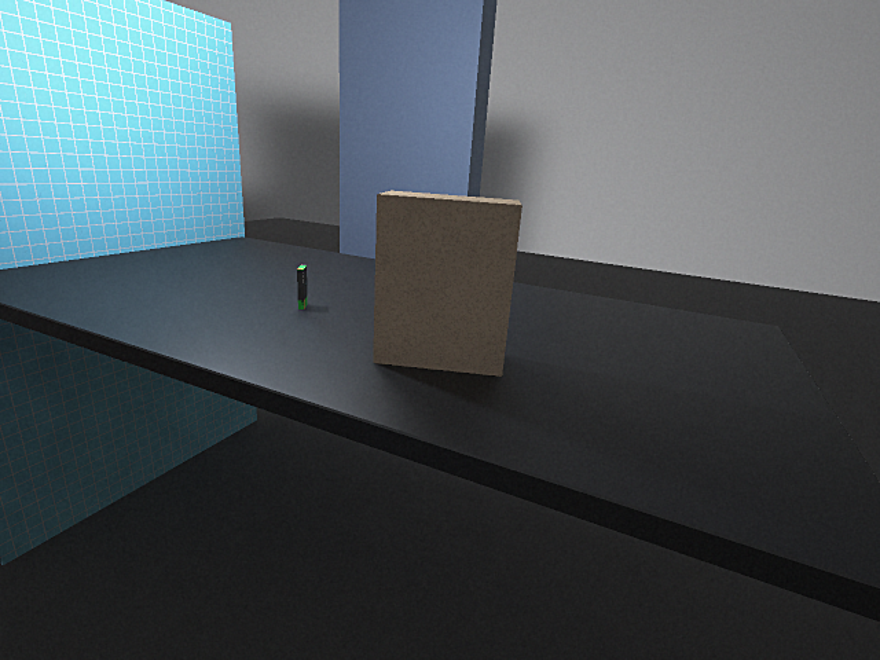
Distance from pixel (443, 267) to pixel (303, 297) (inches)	13 inches
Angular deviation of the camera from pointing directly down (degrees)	71 degrees
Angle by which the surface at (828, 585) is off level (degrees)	90 degrees
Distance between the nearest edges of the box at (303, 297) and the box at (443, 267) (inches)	8 inches
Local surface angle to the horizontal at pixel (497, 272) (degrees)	90 degrees
